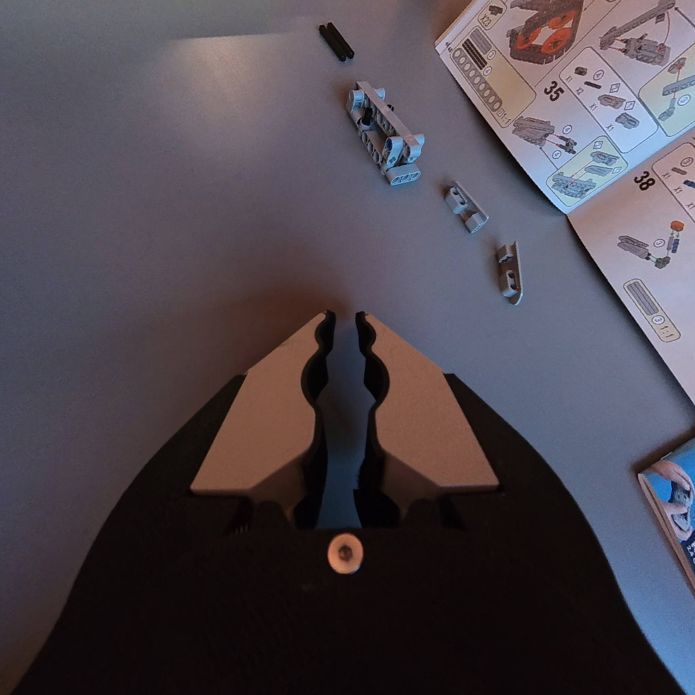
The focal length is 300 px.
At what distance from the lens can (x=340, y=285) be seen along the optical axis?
16.4cm

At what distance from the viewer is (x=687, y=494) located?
0.576 feet

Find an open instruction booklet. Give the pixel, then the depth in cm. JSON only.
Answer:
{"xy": [616, 116], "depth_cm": 18.2}

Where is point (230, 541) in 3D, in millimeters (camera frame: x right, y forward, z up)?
(-20, 53, -33)

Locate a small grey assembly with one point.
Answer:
(384, 132)

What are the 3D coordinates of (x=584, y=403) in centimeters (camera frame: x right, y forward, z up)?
(14.3, 18.2, -3.4)

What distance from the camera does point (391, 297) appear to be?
6.68 inches

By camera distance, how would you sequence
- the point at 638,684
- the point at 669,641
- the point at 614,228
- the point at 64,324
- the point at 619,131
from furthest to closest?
1. the point at 614,228
2. the point at 619,131
3. the point at 669,641
4. the point at 64,324
5. the point at 638,684

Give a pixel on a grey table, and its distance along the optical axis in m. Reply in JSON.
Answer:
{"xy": [145, 175], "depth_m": 0.154}

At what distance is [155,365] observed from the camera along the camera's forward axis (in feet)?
0.430

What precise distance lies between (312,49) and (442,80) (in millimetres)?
105

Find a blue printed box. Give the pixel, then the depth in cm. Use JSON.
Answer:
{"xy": [686, 528], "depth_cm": 17.0}

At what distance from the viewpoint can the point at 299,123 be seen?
18.9cm

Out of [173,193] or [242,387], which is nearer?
[242,387]

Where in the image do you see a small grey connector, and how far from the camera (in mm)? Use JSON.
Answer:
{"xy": [465, 207], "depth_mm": 197}

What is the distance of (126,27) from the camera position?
6.94 inches

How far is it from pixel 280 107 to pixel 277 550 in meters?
0.232

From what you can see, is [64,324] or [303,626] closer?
[303,626]

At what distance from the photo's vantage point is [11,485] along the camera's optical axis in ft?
0.359

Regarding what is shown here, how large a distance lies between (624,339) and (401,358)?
201 millimetres

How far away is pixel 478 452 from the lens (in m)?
0.071

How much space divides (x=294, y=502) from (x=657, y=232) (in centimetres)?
26.5
